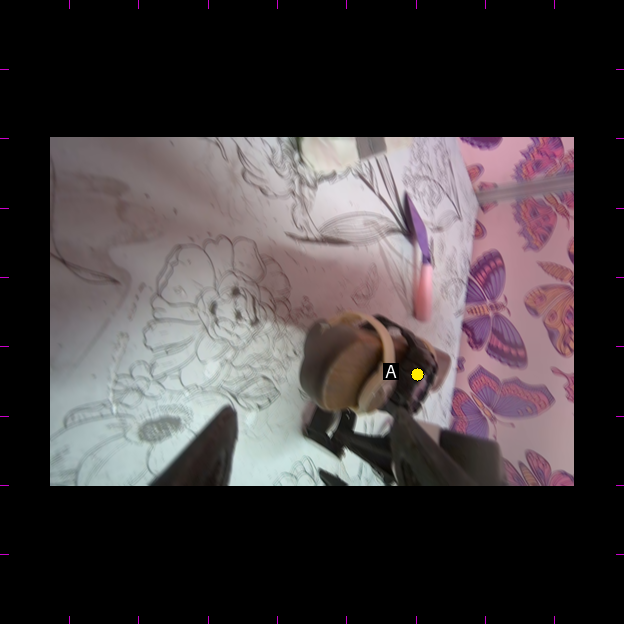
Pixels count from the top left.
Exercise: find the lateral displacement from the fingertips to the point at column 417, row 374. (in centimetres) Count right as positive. 7.6
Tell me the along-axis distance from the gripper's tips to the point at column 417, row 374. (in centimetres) 6.3
